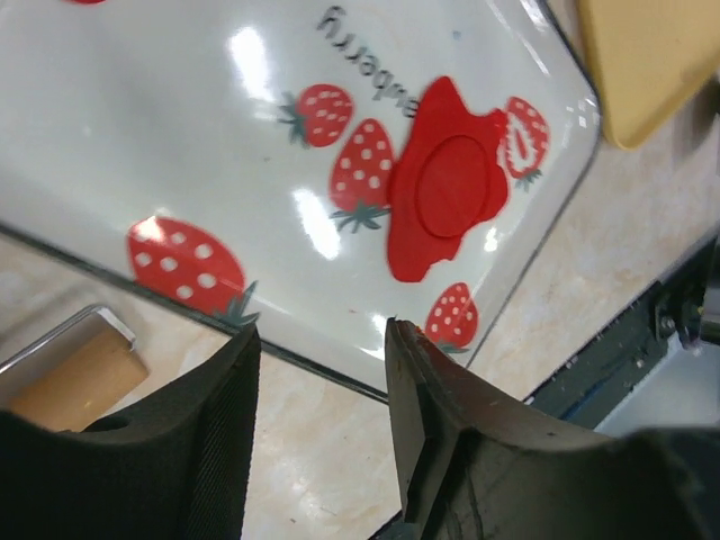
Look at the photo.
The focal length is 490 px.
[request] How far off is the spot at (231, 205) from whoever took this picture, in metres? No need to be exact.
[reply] Roughly 0.24 metres.
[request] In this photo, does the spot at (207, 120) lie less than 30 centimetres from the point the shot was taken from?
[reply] yes
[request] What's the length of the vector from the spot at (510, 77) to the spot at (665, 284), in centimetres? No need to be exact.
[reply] I'd say 35 centimetres.
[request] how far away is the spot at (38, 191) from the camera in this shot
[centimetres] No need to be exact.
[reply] Somewhere near 20 centimetres.
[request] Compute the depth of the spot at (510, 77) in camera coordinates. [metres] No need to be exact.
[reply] That's 0.32 metres.
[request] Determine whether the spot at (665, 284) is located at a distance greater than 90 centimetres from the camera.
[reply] no
